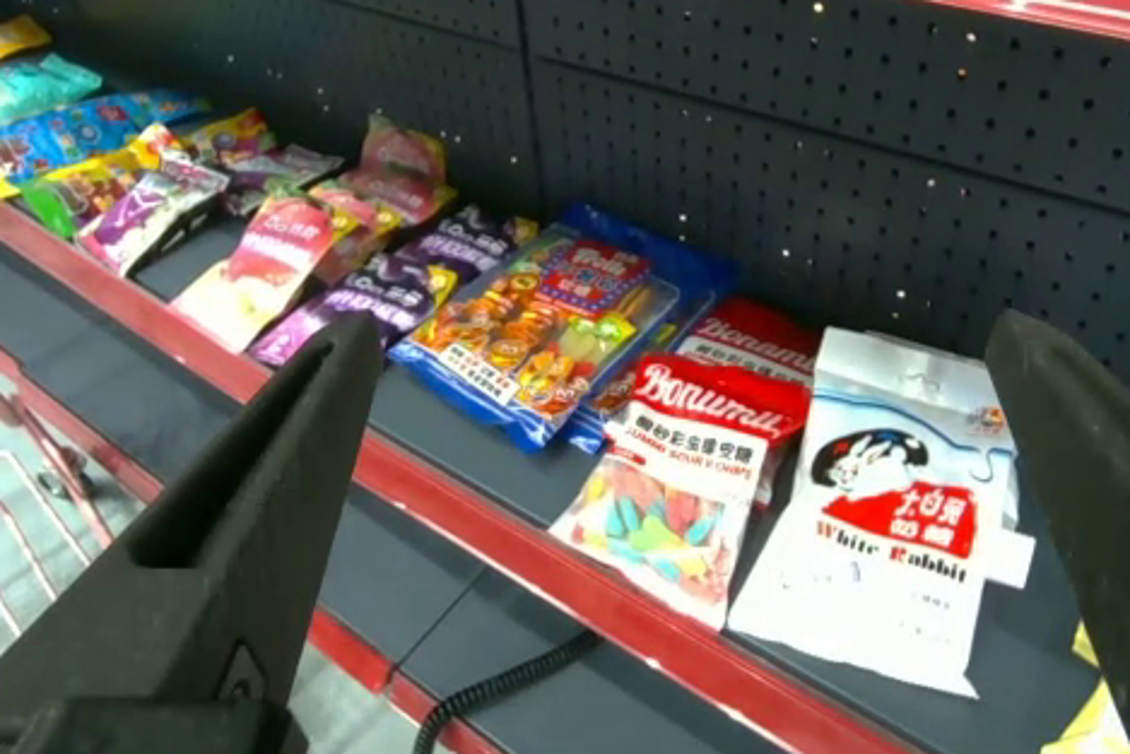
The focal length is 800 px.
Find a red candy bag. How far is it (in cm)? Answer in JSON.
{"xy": [656, 514], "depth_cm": 51.3}
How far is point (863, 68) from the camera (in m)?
0.528
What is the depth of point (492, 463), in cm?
57.0
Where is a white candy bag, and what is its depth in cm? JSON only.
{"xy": [892, 538], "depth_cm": 47.8}
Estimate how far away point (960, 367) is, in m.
0.539
